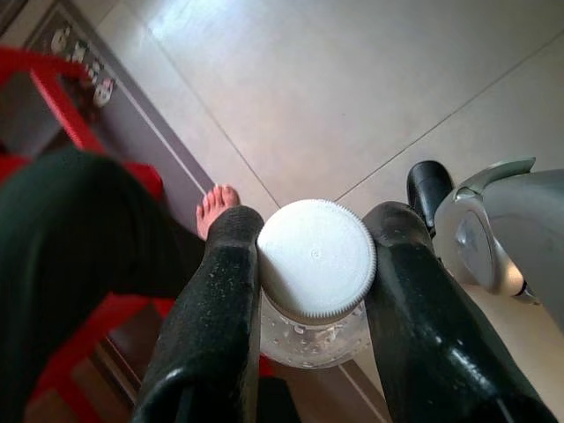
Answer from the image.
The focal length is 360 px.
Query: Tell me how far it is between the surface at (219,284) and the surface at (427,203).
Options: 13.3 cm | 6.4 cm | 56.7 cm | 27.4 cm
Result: 56.7 cm
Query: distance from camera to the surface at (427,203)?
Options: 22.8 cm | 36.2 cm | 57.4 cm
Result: 57.4 cm
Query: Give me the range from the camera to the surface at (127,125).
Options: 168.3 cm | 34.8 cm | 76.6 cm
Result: 76.6 cm
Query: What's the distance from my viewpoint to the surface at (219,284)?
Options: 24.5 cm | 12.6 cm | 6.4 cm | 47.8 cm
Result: 6.4 cm
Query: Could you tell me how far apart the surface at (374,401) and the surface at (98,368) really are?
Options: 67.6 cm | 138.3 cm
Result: 67.6 cm
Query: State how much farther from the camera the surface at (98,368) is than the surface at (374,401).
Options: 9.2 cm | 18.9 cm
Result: 18.9 cm
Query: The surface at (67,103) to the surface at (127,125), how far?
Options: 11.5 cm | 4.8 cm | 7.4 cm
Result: 11.5 cm
